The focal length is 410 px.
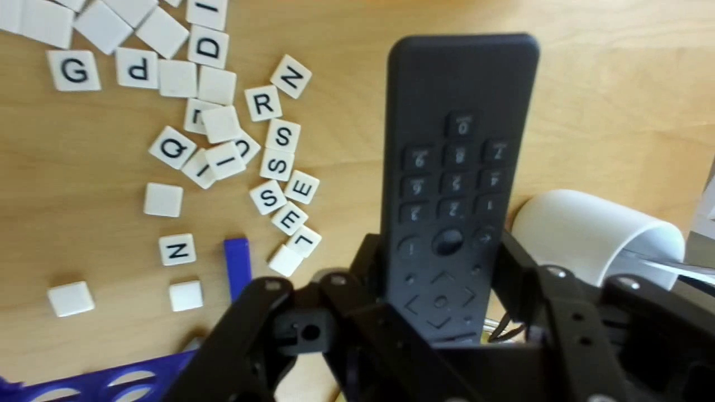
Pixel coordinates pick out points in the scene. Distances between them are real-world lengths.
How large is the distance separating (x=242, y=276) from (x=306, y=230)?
0.054 metres

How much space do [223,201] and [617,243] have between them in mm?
258

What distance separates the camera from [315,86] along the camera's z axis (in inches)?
10.19

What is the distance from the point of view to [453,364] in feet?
0.297

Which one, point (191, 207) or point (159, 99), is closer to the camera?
point (159, 99)

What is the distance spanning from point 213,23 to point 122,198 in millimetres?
115

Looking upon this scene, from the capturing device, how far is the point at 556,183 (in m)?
0.363

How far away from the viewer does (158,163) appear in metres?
0.243

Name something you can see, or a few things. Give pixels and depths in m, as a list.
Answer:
- remote (456, 83): 0.118 m

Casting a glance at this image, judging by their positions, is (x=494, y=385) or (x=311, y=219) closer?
(x=494, y=385)

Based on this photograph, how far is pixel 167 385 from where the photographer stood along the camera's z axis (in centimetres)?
23.0

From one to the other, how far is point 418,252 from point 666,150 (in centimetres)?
38.2

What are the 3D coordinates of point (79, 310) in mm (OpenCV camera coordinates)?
(-177, 67, 258)

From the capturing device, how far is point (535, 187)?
356 millimetres

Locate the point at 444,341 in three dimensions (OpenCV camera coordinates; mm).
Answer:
(33, 55, 162)

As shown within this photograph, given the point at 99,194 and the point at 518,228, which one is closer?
the point at 99,194

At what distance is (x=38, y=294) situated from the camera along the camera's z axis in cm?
24.8

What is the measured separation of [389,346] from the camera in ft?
0.288
